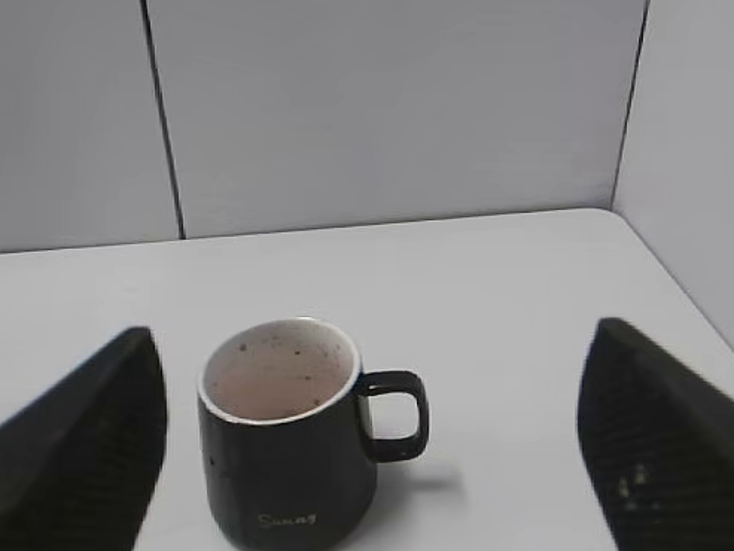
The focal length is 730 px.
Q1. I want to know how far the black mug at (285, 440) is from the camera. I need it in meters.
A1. 0.328 meters

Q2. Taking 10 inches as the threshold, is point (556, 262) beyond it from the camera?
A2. yes

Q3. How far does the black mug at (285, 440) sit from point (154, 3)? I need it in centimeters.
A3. 36.0 centimeters

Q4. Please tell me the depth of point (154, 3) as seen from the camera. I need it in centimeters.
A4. 53.1 centimeters

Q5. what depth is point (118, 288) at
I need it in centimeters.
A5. 57.4 centimeters

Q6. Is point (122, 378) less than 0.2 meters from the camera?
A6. yes

